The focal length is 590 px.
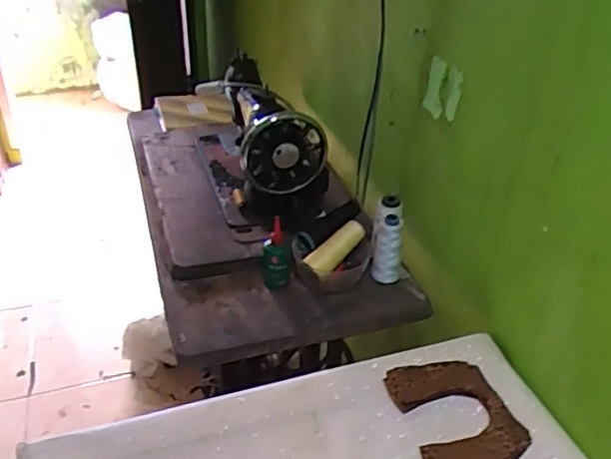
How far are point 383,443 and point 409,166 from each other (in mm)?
474

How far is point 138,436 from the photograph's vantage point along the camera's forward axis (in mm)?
677

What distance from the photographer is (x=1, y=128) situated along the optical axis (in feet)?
8.111

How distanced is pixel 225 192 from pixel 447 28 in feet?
1.599

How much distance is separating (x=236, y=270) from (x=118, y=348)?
927mm

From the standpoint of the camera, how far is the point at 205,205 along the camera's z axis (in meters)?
1.044

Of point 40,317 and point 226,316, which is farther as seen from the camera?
point 40,317

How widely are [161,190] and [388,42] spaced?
1.621 ft

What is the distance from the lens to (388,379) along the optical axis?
0.747m

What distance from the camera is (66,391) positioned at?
166.9cm

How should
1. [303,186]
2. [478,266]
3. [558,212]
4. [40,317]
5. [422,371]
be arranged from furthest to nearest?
1. [40,317]
2. [303,186]
3. [478,266]
4. [422,371]
5. [558,212]

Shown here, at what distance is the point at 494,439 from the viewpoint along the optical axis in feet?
2.258

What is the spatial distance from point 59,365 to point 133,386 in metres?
0.279

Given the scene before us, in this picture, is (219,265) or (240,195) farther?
(240,195)

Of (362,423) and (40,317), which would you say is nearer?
(362,423)

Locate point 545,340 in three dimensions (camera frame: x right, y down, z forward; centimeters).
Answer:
(29.6, 13.7, 72.7)

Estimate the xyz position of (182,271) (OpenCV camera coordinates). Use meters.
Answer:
(-0.196, 0.067, 0.936)

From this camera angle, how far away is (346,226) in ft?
3.033

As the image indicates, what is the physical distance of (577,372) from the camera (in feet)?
2.222

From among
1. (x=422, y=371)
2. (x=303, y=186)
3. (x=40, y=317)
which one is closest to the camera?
(x=422, y=371)

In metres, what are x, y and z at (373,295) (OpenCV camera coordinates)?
(0.102, 0.099, 0.880)

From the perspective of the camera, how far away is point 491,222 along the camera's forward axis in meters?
0.801

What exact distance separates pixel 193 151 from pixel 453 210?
1.954 ft
